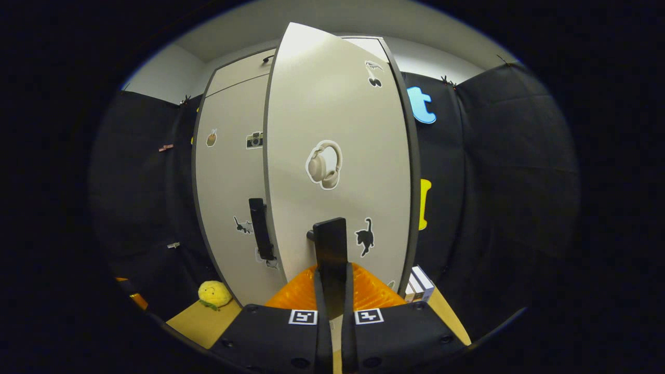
Input: Pick the nearer of the spot at pixel (332, 228) and the spot at pixel (426, 85).
Output: The spot at pixel (332, 228)
Input: How far does the spot at pixel (331, 246) lie from the point of view of this shot?
Output: 10.6 cm
Input: What's the distance to the spot at pixel (300, 198) from the camera position?
Output: 10.8 cm
Input: What's the z-distance of the spot at pixel (445, 102) from the camera?
Output: 52.4 cm
Input: Give me the depth of the spot at pixel (233, 251).
Output: 20.4 cm
Input: Where along the depth axis is the spot at pixel (454, 190), counting from the camera?
Output: 56.8 cm
